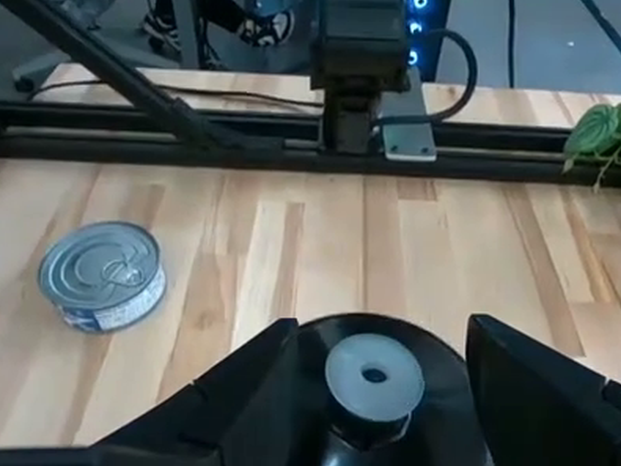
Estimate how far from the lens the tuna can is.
0.368 metres
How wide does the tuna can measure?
0.079 metres
